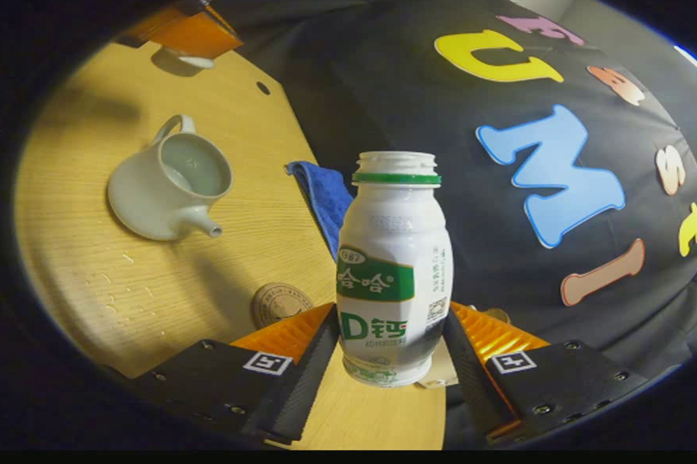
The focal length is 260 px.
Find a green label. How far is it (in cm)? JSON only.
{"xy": [374, 279], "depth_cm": 10.5}
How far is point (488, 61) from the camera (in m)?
0.458
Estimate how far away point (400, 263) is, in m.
0.102
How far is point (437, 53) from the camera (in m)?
0.492
